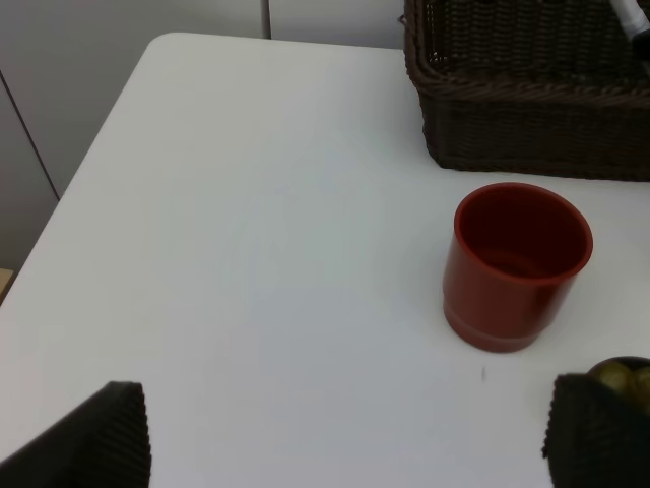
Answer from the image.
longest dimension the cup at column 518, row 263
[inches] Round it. 4 in
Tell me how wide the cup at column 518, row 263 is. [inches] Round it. 3 in
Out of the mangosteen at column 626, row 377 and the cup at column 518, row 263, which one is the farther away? the cup
